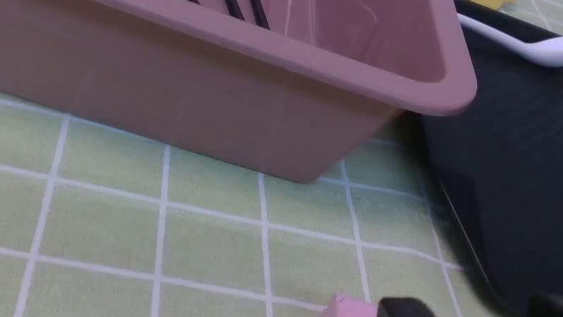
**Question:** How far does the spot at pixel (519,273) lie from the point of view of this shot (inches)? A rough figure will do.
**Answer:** 14 in

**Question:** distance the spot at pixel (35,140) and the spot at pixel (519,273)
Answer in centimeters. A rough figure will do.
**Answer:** 26 cm

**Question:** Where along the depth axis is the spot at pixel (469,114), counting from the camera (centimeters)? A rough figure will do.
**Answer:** 43 cm

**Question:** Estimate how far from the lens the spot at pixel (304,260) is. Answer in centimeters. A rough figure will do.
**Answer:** 31 cm

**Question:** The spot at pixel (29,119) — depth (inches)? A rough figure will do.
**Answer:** 12 in

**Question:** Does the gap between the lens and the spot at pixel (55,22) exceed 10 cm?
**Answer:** yes

